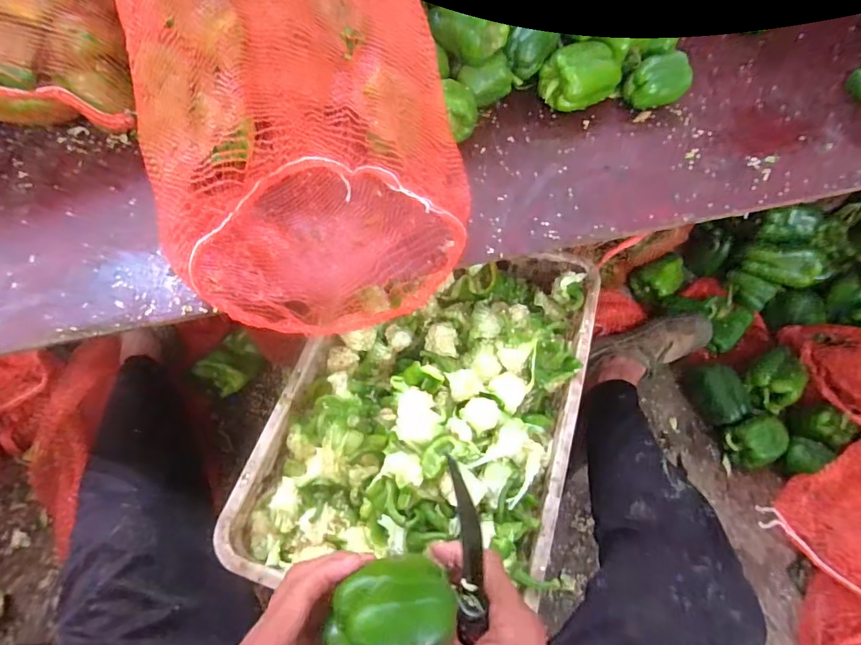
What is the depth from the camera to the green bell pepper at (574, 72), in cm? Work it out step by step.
Edge pixels: (538, 76), (622, 76)
Real size parallel to the image plane ≈ 12.6 cm
Apparent size = 622 - 538 = 84 px
Focal length ≈ 470 px
Depth = focal length · real size / apparent size = 470 · 12.6 / 84 = 70.5 cm
